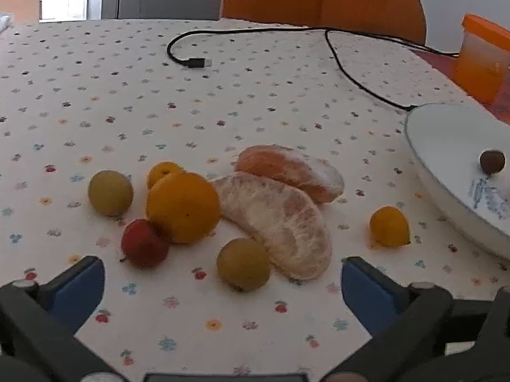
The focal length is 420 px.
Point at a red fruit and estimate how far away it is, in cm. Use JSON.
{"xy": [144, 243], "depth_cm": 19.8}
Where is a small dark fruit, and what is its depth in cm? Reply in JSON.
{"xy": [492, 160], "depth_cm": 32.2}
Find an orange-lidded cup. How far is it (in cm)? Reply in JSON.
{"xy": [486, 56], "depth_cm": 48.0}
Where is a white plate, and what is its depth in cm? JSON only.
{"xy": [449, 148], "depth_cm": 34.0}
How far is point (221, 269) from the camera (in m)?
0.20
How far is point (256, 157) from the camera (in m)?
0.26
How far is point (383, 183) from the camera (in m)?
0.30
